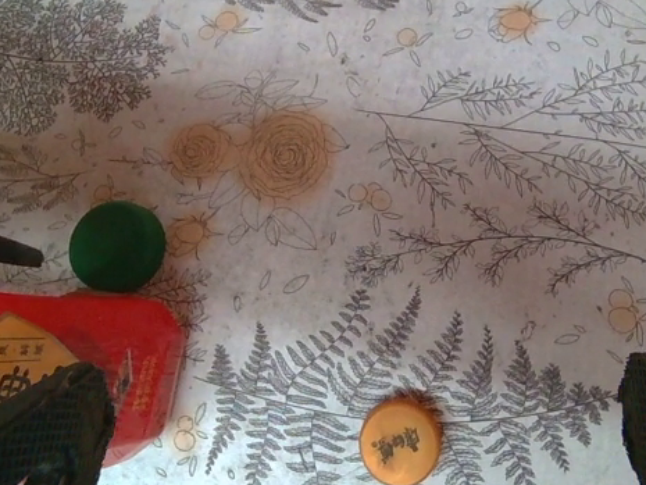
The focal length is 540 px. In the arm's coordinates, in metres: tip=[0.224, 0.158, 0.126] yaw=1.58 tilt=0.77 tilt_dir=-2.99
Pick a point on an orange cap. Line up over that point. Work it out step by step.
Orange cap: pixel (400, 439)
Going straight down, the gripper lands at: (408, 377)
Offset right in the image ≈ -0.003 m
Offset up in the image ≈ -0.022 m
Image right, in the arm's axes = (cos(yaw), sin(yaw)) = (cos(1.58), sin(1.58)) = (-0.009, 1.000)
Image up, in the arm's axes = (-sin(yaw), cos(yaw)) = (-1.000, -0.009)
Move = offset right · image right + offset up · image up = -0.003 · (-0.009, 1.000) + (-0.022) · (-1.000, -0.009) = (0.022, -0.003) m
Goal = tip + move = (0.224, 0.158) + (0.022, -0.003) = (0.246, 0.155) m
Length of the move = √(0.022² + (-0.003)²) = 0.022 m
Lined up to begin with (within 0.02 m)? 0.022 ≥ 0.02, so no
